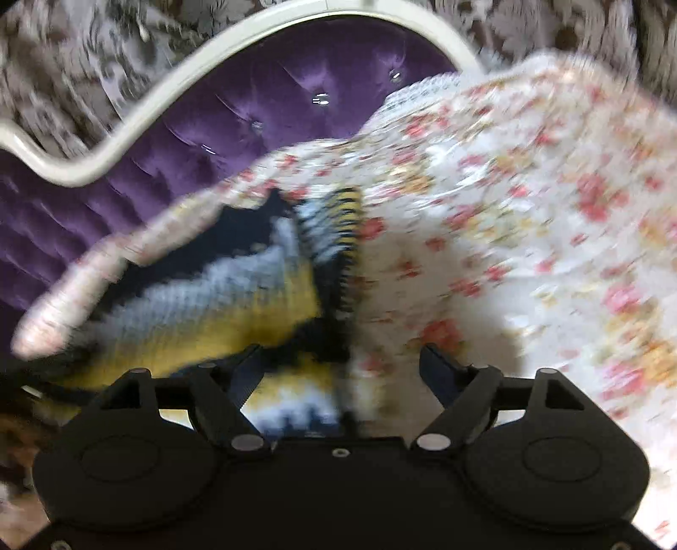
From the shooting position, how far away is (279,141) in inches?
15.25

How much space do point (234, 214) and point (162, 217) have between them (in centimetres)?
19.7

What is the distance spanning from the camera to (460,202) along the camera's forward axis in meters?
0.208

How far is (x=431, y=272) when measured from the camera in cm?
18.1

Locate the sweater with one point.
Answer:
(237, 305)

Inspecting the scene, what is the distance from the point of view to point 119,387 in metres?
0.070

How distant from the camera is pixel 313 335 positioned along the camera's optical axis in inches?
6.71

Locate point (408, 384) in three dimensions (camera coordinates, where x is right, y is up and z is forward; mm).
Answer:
(31, -49, 143)

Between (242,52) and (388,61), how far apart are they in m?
0.191

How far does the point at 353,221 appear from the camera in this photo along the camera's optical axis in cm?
21.2

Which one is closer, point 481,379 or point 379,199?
point 481,379

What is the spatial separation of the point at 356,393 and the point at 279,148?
1.142 ft

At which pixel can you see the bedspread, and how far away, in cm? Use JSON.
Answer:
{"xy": [529, 254], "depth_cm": 15.6}

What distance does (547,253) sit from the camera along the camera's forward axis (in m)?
0.151

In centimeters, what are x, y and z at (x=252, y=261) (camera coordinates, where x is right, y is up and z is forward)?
(-6.9, 1.6, 23.1)

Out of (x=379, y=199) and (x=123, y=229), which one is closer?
(x=379, y=199)

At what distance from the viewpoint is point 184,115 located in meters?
0.364

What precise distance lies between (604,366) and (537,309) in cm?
4.6

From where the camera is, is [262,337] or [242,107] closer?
[262,337]
